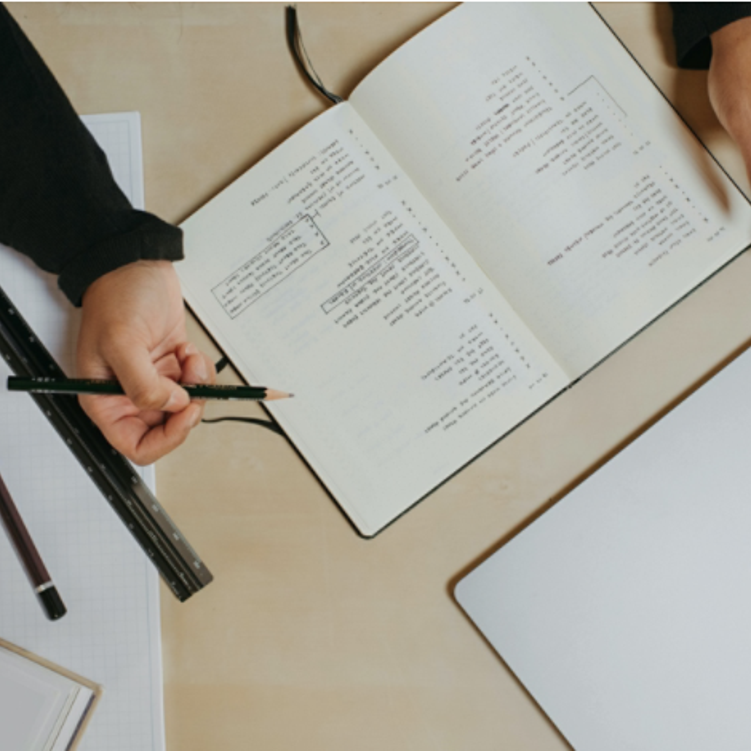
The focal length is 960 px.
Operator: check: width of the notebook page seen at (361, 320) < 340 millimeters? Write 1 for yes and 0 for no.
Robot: 1
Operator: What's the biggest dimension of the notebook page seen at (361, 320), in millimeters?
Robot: 208 millimeters
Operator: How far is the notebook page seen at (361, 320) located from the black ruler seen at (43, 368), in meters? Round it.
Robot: 0.18 meters
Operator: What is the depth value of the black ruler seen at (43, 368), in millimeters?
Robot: 548 millimeters
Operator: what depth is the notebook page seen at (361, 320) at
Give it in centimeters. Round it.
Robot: 55 centimeters
